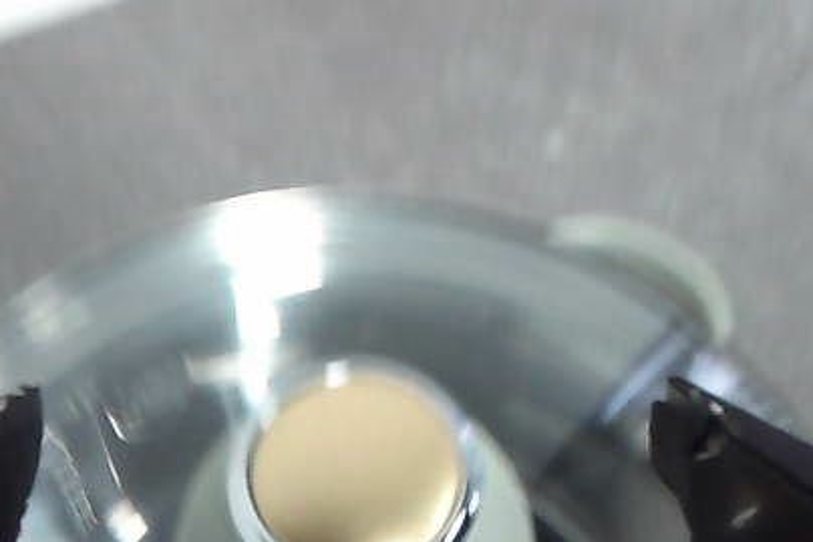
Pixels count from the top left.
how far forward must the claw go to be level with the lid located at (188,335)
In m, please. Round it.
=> 0.12 meters more.
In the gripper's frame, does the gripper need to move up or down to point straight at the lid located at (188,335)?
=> Move down.
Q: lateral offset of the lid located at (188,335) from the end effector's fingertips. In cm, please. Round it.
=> Should be 5 centimeters left.
